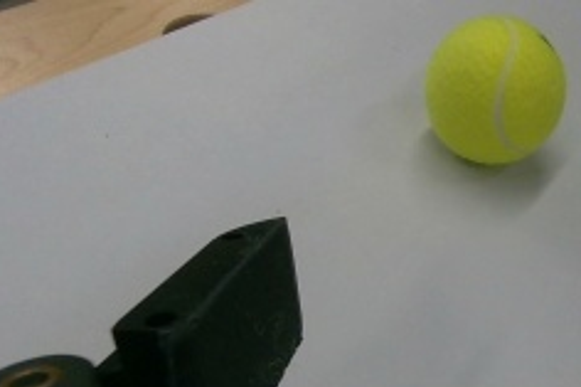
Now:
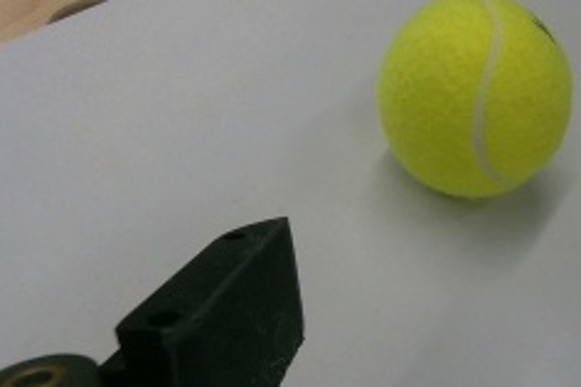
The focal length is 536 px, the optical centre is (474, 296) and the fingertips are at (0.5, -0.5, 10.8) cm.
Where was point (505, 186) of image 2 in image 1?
[516, 155]
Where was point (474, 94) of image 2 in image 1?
[496, 83]
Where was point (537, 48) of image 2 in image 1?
[541, 53]
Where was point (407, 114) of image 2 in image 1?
[447, 97]
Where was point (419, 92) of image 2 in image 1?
[457, 81]
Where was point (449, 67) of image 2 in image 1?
[479, 64]
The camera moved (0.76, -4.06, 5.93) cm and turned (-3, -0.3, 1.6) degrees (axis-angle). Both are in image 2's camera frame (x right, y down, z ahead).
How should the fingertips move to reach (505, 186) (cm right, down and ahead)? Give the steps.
Same point in image 1: (516, 155)
Lens distortion: small
With the camera's turn undone = (516, 155) rotated by (3, 0.3, -1.6) degrees = (515, 123)
Parallax in y = 123 - 186 = -63 px
Pixels from centre = 123 - 296 = -173 px
Depth = (focal length · move down - pixels from centre · move ahead) / parallax = (536 · (-4.06) - (-173) · 5.93) / (-63) = (-2176.16 - (-1025.89)) / (-63) = -1150.27 / (-63) = 18.3 cm
Right of the camera = (x - centre x) · depth / focal length = (505 - 474) · 18.3 / 536 = 1.1 cm
Down from the camera = (y - centre y) · depth / focal length = (186 - 296) · 18.3 / 536 = -3.8 cm
Offset = (right, down, depth) - fingertips = (1.1, -3.8, 18.3) - (0.5, -0.5, 10.8) = (0.6, -3.3, 7.5) cm
Between the fingers? no
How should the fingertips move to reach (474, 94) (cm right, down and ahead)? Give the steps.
Same point in image 1: (496, 83)
Lens distortion: small
With the camera's turn undone = (496, 83) rotated by (3, 0.3, -1.6) degrees = (493, 49)
Parallax in y = 49 - 94 = -45 px
Pixels from centre = 49 - 296 = -247 px
Depth = (focal length · move down - pixels from centre · move ahead) / parallax = (536 · (-4.06) - (-247) · 5.93) / (-45) = (-2176.16 - (-1464.71)) / (-45) = -711.45 / (-45) = 15.8 cm
Right of the camera = (x - centre x) · depth / focal length = (474 - 474) · 15.8 / 536 = 0.0 cm
Down from the camera = (y - centre y) · depth / focal length = (94 - 296) · 15.8 / 536 = -6.0 cm
Offset = (right, down, depth) - fingertips = (0.0, -6.0, 15.8) - (0.5, -0.5, 10.8) = (-0.5, -5.5, 5.0) cm
Between the fingers? no
